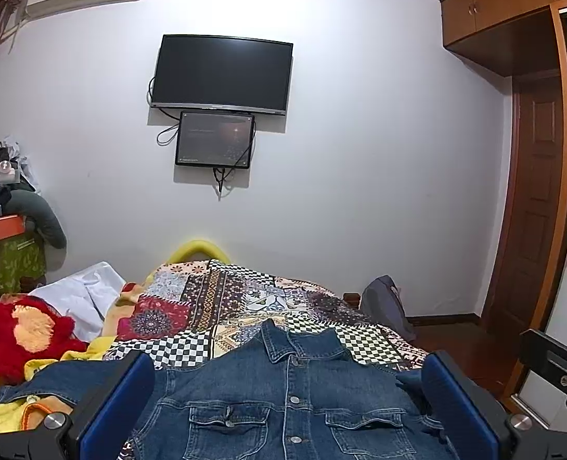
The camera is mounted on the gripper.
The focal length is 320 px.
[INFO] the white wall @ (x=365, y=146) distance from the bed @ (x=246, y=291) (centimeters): 129.6
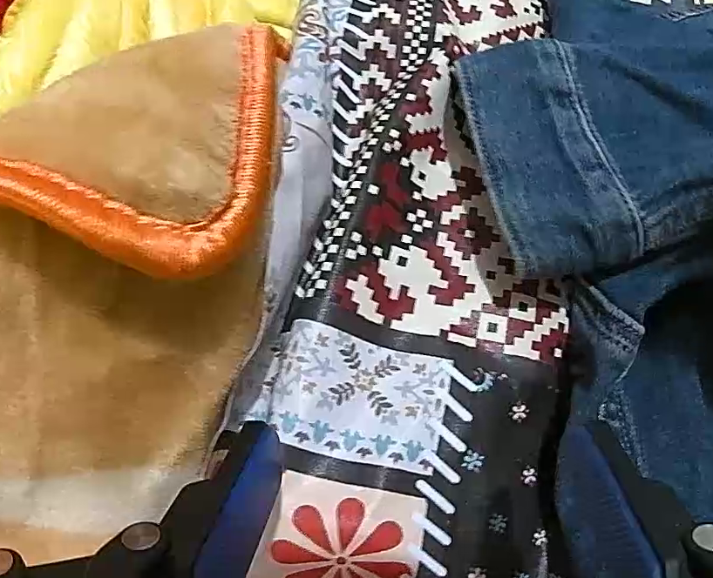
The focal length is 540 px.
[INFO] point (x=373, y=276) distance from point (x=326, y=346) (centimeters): 3.1
